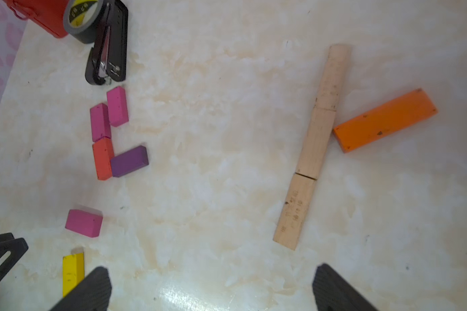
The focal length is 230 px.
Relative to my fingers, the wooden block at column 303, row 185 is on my right.
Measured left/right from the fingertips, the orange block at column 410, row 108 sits 20.6 centimeters to the right.
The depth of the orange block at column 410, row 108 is 23.1 centimeters.
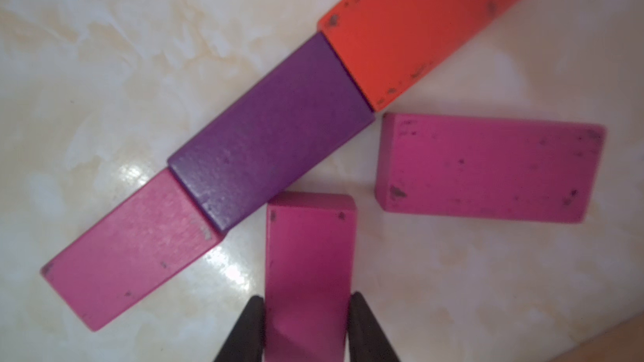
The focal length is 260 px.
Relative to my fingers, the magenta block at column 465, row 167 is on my right.
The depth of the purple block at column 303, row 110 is 7.8 centimeters.
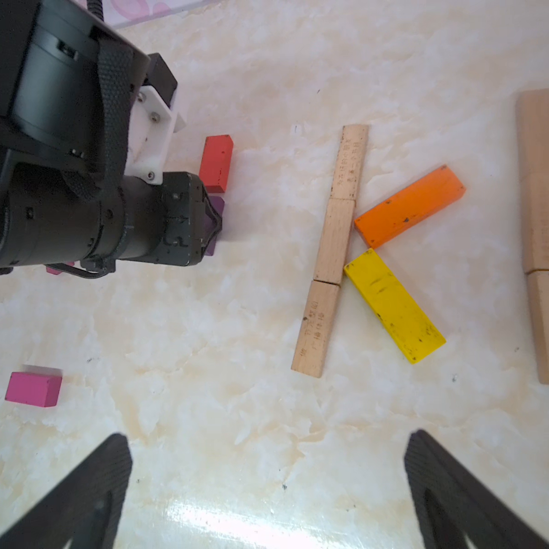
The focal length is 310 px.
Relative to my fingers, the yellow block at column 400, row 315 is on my right.
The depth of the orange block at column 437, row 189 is 26.6 centimeters.
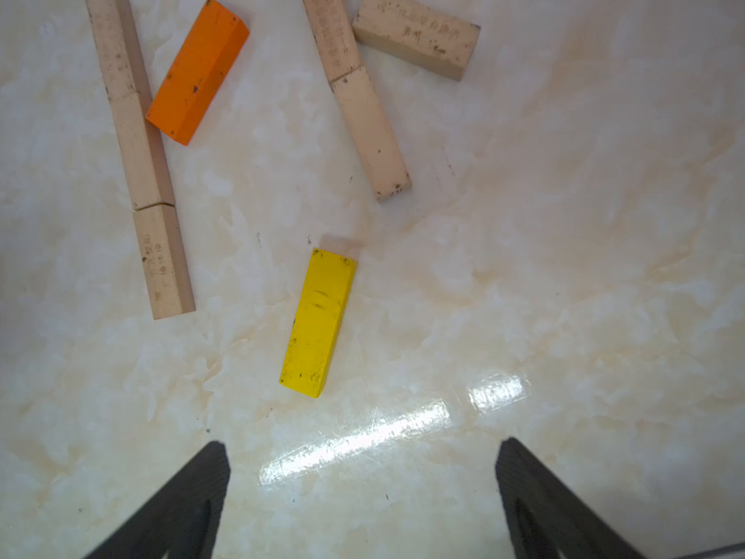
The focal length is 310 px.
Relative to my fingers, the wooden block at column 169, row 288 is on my left.
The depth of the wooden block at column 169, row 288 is 22.6 centimeters.
